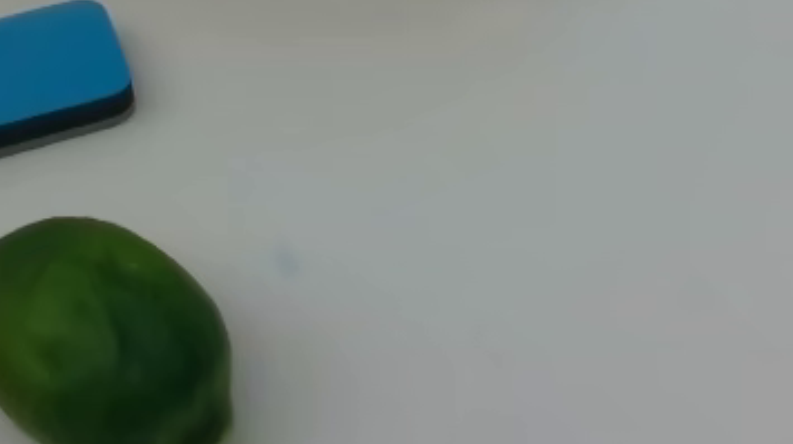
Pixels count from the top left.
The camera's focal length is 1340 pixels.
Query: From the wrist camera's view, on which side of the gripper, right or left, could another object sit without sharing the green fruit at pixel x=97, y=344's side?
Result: right
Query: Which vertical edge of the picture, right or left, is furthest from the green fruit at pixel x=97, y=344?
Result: right
